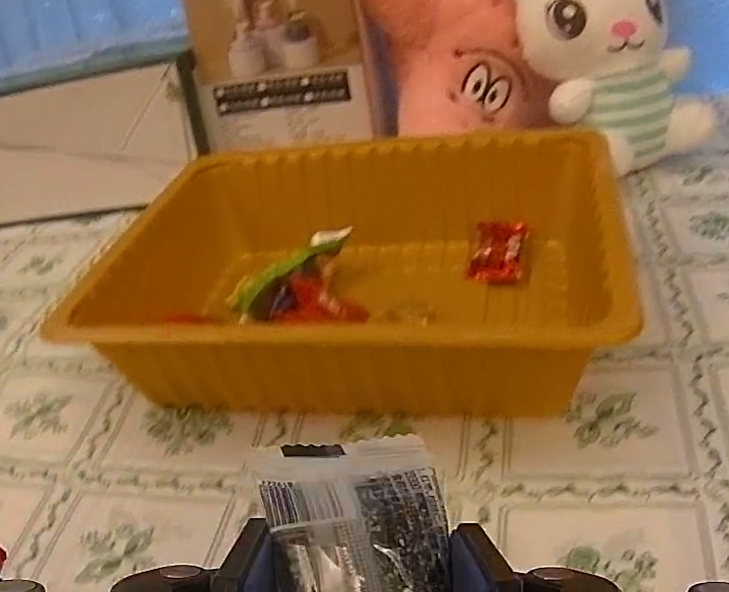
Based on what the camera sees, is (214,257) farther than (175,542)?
Yes

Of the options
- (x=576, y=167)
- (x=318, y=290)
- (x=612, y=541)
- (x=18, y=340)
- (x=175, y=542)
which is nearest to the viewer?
(x=612, y=541)

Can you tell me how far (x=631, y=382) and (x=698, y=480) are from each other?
2.75 inches

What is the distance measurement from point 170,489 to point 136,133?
13.82 inches

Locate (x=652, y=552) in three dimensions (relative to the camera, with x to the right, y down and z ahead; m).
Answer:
(0.112, 0.098, 0.268)

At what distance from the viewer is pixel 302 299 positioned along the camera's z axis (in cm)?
41.1

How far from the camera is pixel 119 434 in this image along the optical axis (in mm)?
382

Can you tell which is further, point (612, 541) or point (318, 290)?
point (318, 290)

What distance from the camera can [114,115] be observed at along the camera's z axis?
0.588m

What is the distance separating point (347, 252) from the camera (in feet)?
1.631

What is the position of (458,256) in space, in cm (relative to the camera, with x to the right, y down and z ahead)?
(5.8, -2.5, 47.3)

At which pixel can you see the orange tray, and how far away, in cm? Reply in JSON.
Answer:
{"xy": [367, 358], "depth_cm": 32.3}

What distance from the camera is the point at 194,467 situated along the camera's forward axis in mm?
353

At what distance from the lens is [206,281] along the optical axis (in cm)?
47.9

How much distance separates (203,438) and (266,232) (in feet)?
0.600

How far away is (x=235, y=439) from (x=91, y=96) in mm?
358

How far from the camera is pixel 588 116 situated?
20.34 inches

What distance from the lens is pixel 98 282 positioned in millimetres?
385
